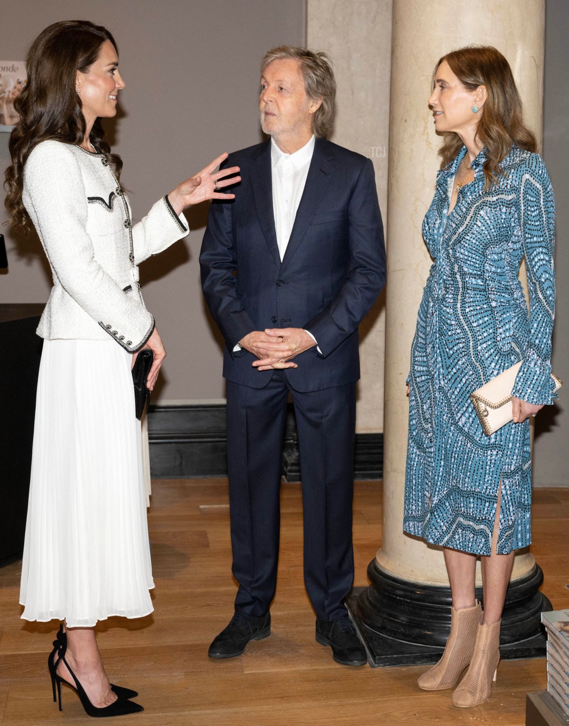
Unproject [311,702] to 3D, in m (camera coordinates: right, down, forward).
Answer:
(0.08, 1.05, 2.58)

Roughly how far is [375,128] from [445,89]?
241cm

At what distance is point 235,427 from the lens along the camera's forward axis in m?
2.84

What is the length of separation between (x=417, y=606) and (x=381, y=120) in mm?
2890

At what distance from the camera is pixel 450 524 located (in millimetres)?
2518

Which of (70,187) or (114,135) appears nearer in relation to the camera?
(70,187)

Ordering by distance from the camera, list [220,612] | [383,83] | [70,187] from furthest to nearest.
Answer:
[383,83] > [220,612] > [70,187]

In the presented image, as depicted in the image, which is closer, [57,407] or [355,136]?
[57,407]

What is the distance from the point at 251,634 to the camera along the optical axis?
2926mm

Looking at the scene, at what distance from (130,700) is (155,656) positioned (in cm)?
31

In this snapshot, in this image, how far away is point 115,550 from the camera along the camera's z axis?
2377 mm

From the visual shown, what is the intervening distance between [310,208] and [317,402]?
634mm

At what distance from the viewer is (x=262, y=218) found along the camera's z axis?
2.74 meters

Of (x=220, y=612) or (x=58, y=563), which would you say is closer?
(x=58, y=563)

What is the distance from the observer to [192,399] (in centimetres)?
504

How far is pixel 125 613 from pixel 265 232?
1.26m

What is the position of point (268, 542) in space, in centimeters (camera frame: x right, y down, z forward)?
(-6, 63, 290)

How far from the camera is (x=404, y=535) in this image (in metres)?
3.05

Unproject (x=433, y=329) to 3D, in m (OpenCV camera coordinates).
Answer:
(0.45, -0.10, 2.52)

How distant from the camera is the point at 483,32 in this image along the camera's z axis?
2672 mm

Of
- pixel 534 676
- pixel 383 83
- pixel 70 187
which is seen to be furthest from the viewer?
pixel 383 83

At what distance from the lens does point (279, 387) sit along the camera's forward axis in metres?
2.79

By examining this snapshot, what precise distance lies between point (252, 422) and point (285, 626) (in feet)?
2.75
